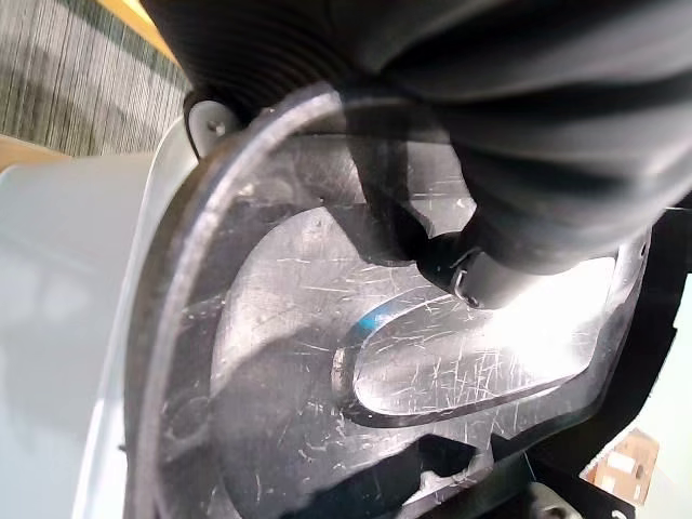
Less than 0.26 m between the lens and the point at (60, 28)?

no

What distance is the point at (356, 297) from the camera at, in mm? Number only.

104

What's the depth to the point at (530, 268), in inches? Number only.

3.0

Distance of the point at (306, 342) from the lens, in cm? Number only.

9.5

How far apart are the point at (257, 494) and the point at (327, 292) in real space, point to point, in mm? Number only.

65

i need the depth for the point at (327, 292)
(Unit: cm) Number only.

9.7

